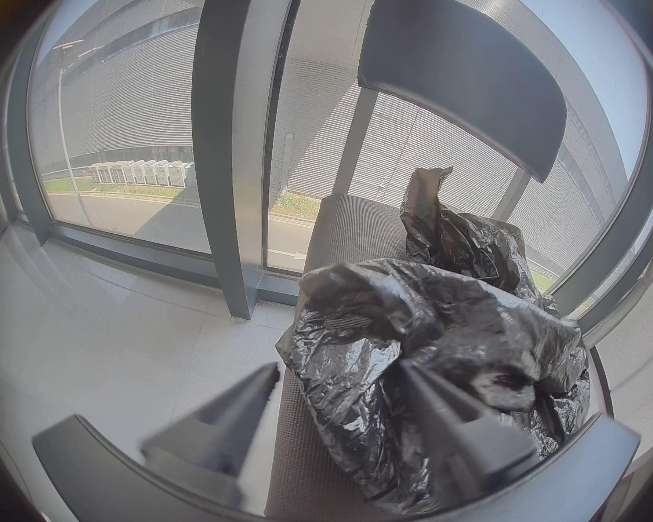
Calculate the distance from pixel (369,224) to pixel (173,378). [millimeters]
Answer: About 609 mm
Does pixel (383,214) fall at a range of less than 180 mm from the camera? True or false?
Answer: False
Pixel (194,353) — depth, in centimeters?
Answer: About 44.0 cm
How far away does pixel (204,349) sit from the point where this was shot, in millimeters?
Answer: About 457 mm
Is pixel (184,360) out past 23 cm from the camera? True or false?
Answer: True
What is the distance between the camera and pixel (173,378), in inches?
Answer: About 14.7 in
